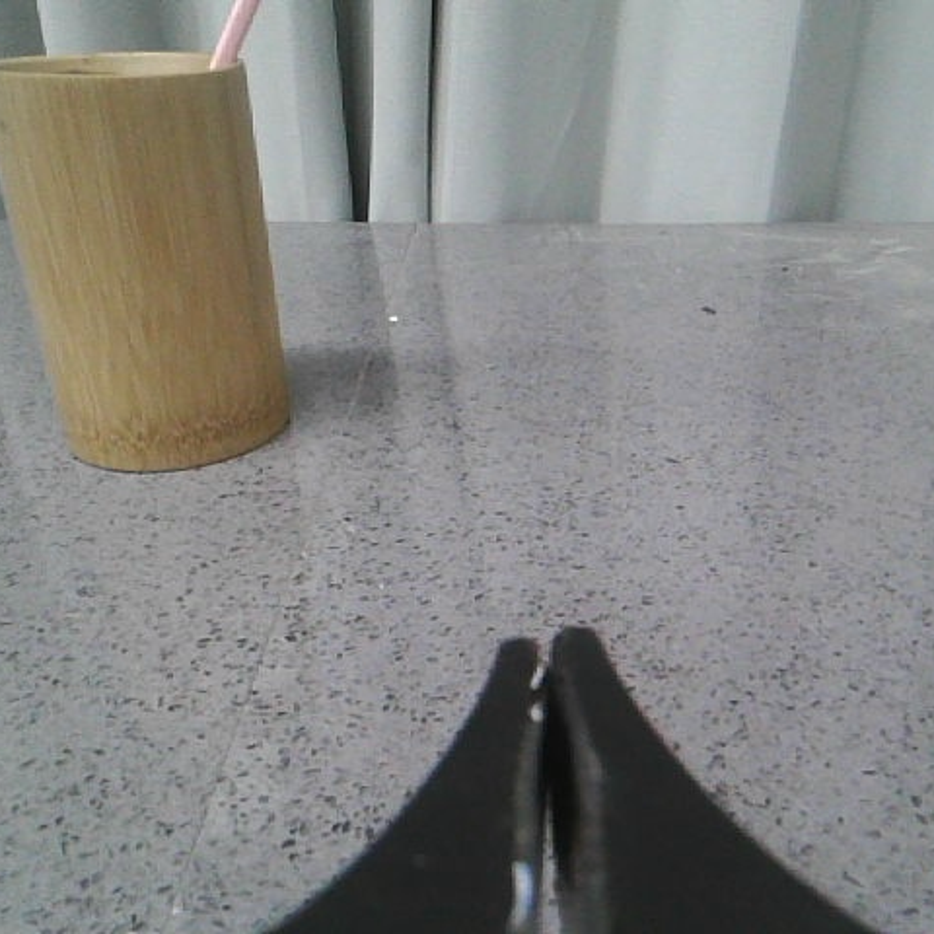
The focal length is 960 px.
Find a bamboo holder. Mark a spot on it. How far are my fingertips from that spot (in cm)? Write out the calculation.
Where the fingertips would meet: at (567, 707), depth ~ 11.7 cm
Bamboo holder: at (137, 255), depth ~ 29.6 cm
Ahead = object depth - fingertip depth = 29.6 - 11.7 = 17.9 cm
Right of the fingertips ~ -12.7 cm
Down from the fingertips ~ -9.0 cm
Total distance = sqrt(ahead**2 + right**2 + down**2) = sqrt(17.9**2 + (-12.7)**2 + (-9.0)**2) = 23.7 cm
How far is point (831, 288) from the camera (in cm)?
53.3
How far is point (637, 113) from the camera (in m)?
0.67
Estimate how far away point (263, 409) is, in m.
0.34
